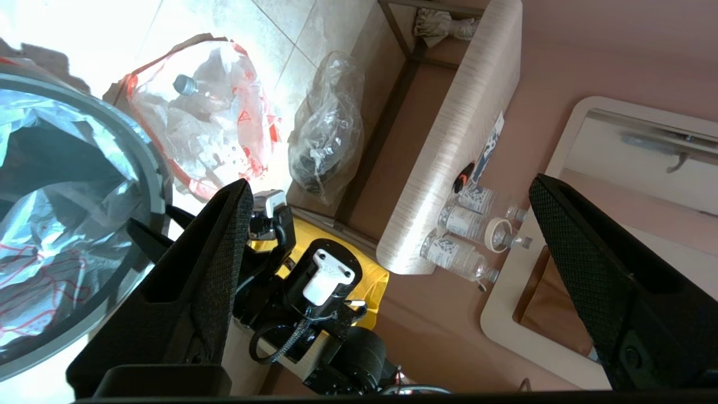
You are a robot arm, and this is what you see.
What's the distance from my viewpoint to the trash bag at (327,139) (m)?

0.862 meters

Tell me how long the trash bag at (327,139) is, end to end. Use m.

0.359 meters

